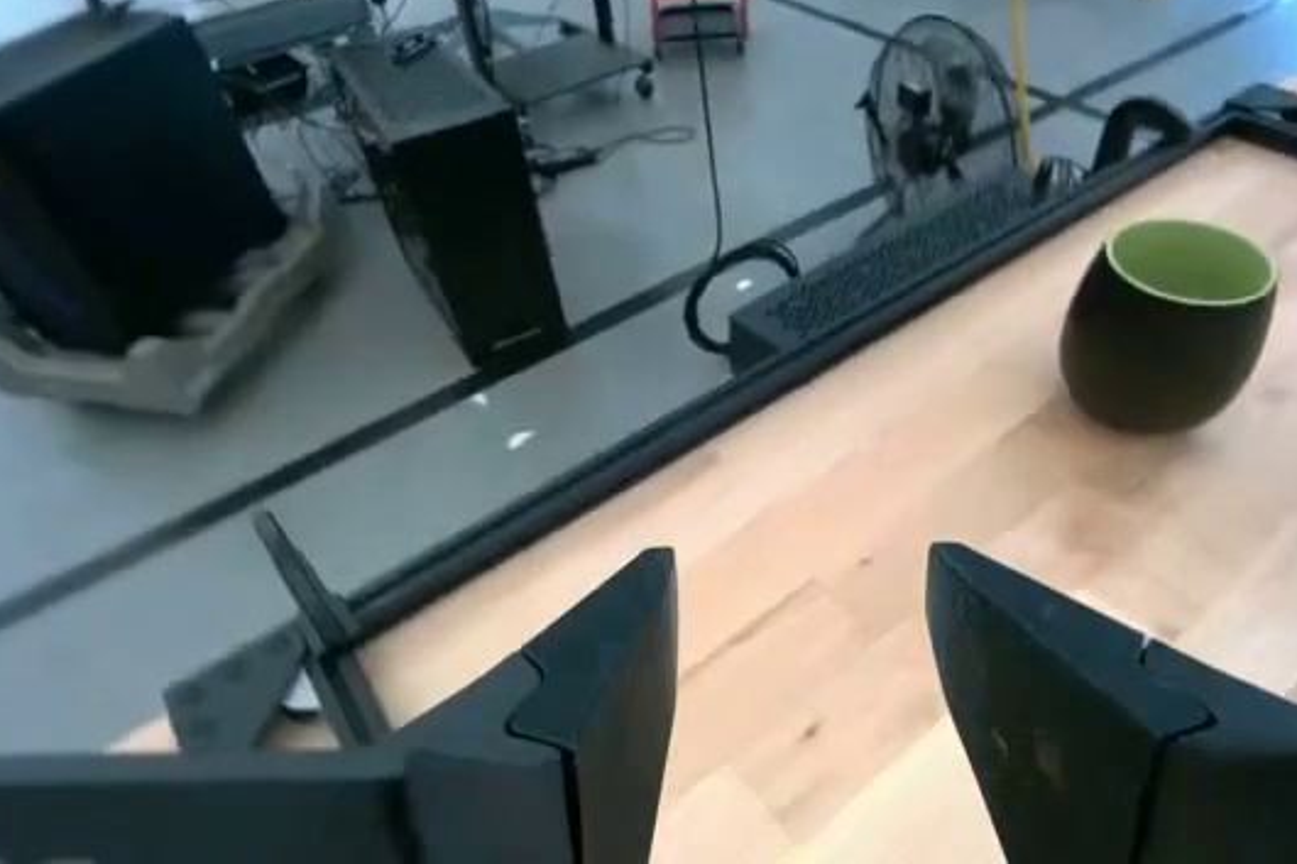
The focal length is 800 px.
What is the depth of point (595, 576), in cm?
42.6
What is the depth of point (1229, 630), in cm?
38.4
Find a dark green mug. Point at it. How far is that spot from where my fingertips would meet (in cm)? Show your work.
Where the fingertips would meet: pixel (797, 569), depth ≈ 11.0 cm
Dark green mug: pixel (1170, 314), depth ≈ 40.5 cm
Ahead = object depth - fingertip depth = 40.5 - 11.0 = 29.5 cm
Right of the fingertips ≈ 22.0 cm
Down from the fingertips ≈ -7.9 cm
Distance = sqrt(ahead^2 + right^2 + down^2) = sqrt(29.5^2 + 22.0^2 + (-7.9)^2) = 37.6 cm
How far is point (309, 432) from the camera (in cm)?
177.4
